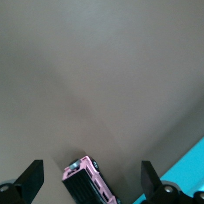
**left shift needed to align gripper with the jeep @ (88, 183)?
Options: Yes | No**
Yes

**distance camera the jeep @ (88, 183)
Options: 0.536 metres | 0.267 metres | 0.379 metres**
0.267 metres

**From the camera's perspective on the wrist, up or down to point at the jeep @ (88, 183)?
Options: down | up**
down

